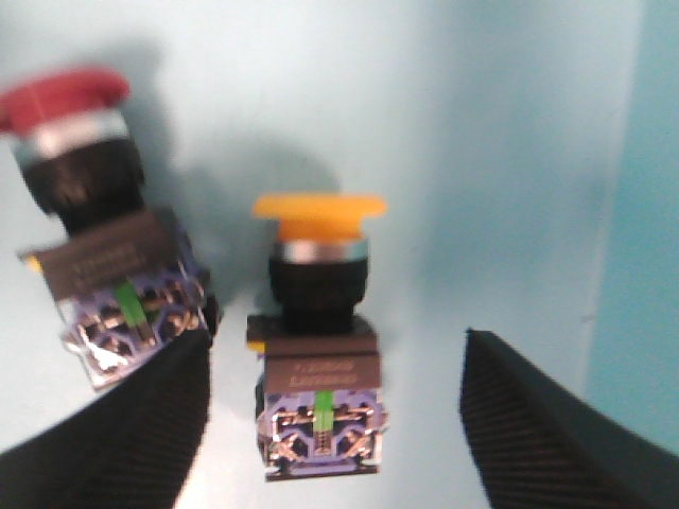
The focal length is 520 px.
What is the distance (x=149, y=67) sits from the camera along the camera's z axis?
0.176 metres

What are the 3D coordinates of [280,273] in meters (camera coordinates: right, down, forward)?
(-0.017, 0.009, 0.156)

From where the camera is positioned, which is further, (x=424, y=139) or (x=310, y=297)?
(x=424, y=139)

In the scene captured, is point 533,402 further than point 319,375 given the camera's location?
No

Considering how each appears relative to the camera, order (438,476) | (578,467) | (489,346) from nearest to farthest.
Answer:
(578,467) → (489,346) → (438,476)

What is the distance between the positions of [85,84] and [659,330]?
17.9cm

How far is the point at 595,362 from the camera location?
0.188m

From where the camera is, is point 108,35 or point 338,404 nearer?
point 338,404

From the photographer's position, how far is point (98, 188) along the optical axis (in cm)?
14.1

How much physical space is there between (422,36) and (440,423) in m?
0.144

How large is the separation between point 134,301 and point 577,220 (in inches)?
6.34

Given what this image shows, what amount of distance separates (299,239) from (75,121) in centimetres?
6.7

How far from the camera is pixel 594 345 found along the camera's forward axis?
7.46 inches

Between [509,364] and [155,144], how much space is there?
0.135 meters

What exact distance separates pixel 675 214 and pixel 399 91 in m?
0.097

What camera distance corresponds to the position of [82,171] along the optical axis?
0.451 feet

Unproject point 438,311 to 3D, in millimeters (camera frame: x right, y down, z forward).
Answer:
(39, 26, 197)

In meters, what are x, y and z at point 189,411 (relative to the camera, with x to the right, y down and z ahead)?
(-0.028, 0.033, 0.101)

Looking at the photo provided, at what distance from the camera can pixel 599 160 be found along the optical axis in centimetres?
20.0

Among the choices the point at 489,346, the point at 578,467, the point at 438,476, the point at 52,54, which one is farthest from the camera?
the point at 438,476

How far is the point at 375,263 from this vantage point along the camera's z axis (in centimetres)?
19.2

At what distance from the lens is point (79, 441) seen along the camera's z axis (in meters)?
0.071

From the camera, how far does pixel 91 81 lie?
13.9 centimetres
